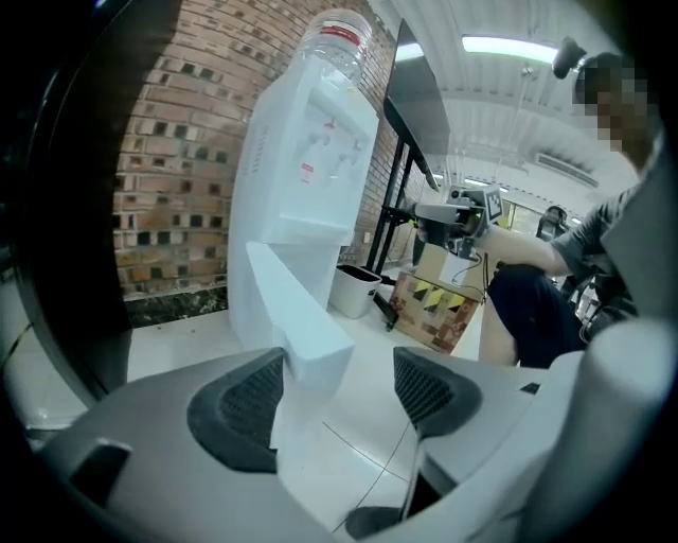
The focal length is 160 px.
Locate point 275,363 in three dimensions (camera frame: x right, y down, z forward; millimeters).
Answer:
(-35, 54, 79)

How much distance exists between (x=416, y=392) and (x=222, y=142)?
767 mm

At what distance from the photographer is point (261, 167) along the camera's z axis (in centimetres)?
29.8

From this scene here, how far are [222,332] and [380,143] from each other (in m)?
1.652

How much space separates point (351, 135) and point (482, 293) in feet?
2.609

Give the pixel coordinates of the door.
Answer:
[298,313]

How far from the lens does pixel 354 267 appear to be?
1.028 meters

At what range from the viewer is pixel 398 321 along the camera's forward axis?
2.699ft

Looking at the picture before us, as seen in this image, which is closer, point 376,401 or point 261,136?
point 261,136

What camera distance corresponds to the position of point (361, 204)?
1.215m

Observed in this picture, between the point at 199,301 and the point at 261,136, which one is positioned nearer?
the point at 261,136

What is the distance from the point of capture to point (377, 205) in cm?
142.2

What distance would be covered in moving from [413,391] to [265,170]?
39.5cm

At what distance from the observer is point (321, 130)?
0.321m

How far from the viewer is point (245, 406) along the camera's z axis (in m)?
0.052

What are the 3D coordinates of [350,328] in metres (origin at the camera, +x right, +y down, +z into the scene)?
(0.061, 0.297, 0.764)

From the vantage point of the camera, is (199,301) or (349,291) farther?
(349,291)

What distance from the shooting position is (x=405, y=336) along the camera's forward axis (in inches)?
30.83
